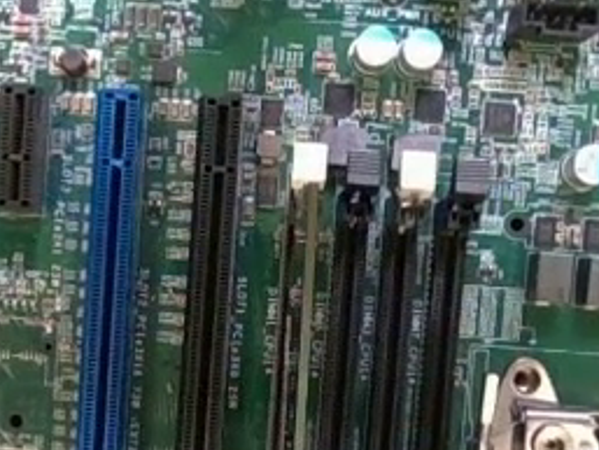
How far does the camera sit from pixel [129, 15]? -> Close to 194 mm.
Quick sanity check: pixel [411, 124] more than 500 mm out from the camera? Yes or no? -> no
Camera-to-pixel [558, 85] range? -> The depth is 199 mm.
how far away is pixel [297, 194] from the camera in this shot -> 187 mm, roughly.
the depth at pixel [141, 155]? -> Close to 189 mm.
